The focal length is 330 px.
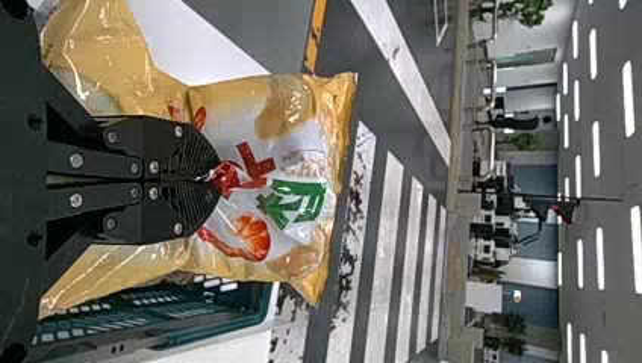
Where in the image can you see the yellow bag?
[288,114]

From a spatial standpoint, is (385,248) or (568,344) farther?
(568,344)

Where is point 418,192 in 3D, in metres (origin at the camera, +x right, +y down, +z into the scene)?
(1.295, 0.172, 4.367)

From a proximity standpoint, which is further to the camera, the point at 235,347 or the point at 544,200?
the point at 544,200

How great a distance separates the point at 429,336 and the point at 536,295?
927.0 centimetres

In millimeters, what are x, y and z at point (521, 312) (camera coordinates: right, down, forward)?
(7309, 4843, 11870)

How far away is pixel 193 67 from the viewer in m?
0.465

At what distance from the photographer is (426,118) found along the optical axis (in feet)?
15.335

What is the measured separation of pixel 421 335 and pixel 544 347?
988.0 centimetres

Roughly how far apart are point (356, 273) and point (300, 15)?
77.33 inches

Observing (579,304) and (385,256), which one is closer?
(385,256)

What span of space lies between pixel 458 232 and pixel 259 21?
619.8 centimetres

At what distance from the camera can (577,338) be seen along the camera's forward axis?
28.539 ft

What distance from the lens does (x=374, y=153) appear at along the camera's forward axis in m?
3.020

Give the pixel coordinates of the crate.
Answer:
(250, 310)

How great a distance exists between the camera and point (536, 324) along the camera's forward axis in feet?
38.019

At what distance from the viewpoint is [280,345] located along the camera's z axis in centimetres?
185.7

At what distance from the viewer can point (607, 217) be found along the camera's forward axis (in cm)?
625.6

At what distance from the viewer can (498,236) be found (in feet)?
28.266
